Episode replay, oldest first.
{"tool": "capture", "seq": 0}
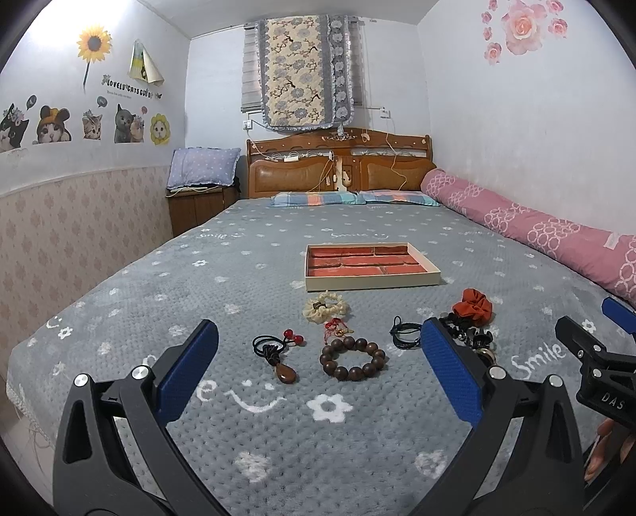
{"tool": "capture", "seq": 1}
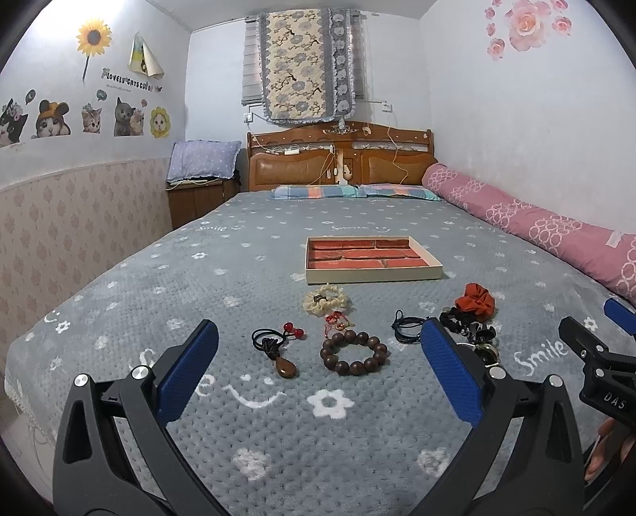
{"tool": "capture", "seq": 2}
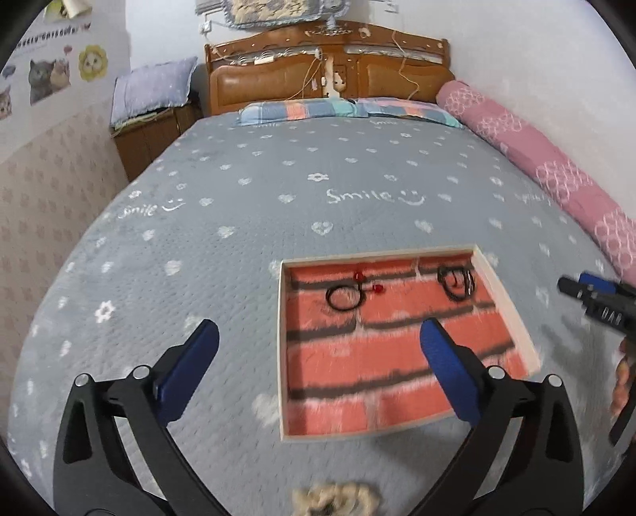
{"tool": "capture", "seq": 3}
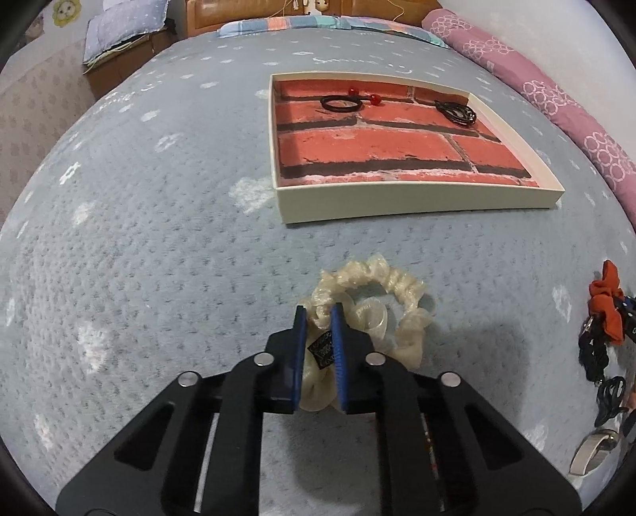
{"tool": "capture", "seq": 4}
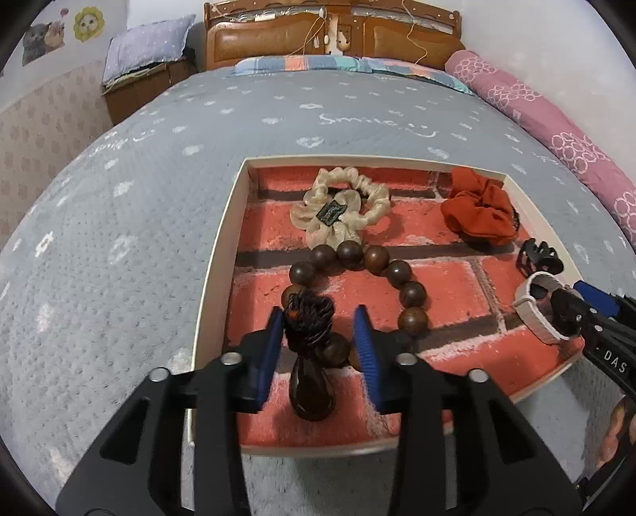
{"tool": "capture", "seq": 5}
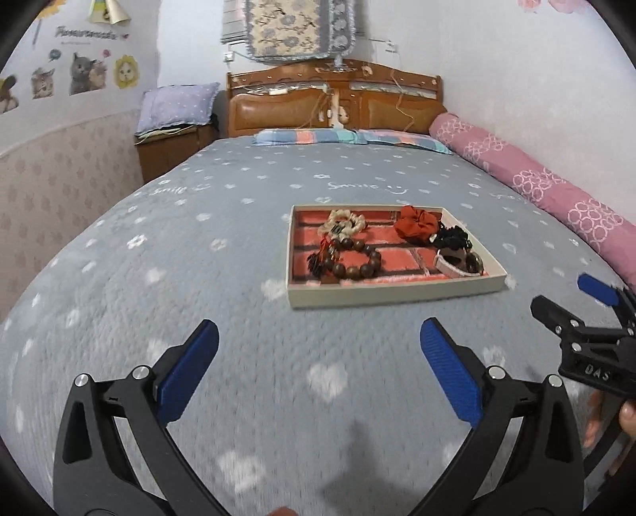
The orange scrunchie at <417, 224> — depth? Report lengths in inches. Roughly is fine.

About 16 in from the camera.

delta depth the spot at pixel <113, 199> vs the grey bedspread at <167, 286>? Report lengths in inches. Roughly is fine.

Depth difference is 37 in.

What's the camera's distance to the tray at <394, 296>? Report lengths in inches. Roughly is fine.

It's roughly 11 in from the lens.

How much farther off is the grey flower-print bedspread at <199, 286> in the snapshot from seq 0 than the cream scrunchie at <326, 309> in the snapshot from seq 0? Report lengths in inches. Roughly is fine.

Looks like 5 in.

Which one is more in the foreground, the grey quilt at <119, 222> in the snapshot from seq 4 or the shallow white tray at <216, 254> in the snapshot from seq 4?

Looks like the shallow white tray.

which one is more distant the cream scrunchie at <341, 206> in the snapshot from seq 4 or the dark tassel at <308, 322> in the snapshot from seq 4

That's the cream scrunchie.

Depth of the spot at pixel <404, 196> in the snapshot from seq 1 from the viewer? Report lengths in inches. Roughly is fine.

About 69 in from the camera.

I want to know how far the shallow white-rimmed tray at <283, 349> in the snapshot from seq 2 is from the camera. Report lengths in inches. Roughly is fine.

The shallow white-rimmed tray at <283, 349> in the snapshot from seq 2 sits about 11 in away.

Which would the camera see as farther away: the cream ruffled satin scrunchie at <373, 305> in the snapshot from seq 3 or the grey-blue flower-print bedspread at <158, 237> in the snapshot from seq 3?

The grey-blue flower-print bedspread, by depth.

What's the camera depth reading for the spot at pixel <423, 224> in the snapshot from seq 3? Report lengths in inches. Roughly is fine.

About 7 in from the camera.

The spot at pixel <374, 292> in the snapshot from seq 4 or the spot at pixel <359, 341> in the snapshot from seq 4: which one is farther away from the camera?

The spot at pixel <374, 292> in the snapshot from seq 4 is farther.

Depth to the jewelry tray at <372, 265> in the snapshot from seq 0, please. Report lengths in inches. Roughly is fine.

Its depth is about 27 in.

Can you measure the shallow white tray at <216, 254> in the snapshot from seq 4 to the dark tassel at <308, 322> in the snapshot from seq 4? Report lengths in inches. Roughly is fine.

I'd say 3 in.

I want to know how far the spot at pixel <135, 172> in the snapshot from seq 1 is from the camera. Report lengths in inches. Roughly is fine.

The camera is 57 in from the spot at pixel <135, 172> in the snapshot from seq 1.

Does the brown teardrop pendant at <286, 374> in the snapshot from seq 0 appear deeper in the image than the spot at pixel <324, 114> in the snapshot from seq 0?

No

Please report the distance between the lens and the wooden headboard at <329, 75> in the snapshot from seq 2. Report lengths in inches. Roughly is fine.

It's roughly 52 in from the lens.

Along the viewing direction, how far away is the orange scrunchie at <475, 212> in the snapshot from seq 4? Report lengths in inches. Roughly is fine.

It's roughly 7 in from the lens.

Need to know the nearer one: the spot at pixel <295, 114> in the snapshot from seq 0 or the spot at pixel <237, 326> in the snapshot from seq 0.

It looks like the spot at pixel <237, 326> in the snapshot from seq 0 is nearer.

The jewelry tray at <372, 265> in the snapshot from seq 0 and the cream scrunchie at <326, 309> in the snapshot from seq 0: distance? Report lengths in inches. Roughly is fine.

It's about 11 in.

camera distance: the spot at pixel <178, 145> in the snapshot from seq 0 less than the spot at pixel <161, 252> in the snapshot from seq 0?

No

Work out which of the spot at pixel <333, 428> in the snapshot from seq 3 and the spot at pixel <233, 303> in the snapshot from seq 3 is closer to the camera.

Should be the spot at pixel <333, 428> in the snapshot from seq 3.

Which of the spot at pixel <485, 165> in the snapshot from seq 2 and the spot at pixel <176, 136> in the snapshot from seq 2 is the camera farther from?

The spot at pixel <176, 136> in the snapshot from seq 2 is the more distant one.

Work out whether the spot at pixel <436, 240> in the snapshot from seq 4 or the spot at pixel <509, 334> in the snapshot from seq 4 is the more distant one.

The spot at pixel <436, 240> in the snapshot from seq 4, by depth.

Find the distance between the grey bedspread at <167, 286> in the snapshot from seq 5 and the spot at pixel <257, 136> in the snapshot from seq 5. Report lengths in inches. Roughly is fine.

Close to 51 in.

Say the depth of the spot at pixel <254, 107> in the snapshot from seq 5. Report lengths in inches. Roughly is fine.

It's about 63 in away.

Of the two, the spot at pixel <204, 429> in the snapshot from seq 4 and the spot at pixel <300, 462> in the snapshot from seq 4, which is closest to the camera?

The spot at pixel <204, 429> in the snapshot from seq 4, by the look of it.

